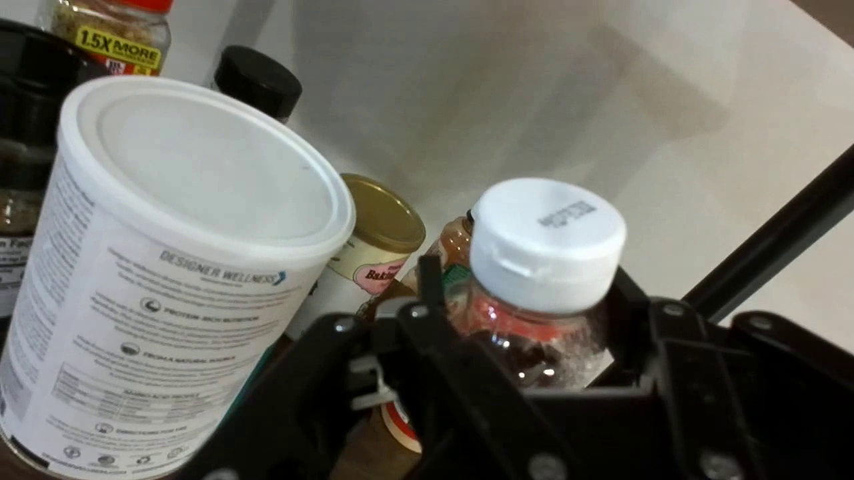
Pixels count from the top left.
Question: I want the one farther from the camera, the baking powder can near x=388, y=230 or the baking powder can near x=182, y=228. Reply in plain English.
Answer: The baking powder can near x=388, y=230 is more distant.

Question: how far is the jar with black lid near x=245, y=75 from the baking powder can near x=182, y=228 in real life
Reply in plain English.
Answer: I get 19.9 cm.

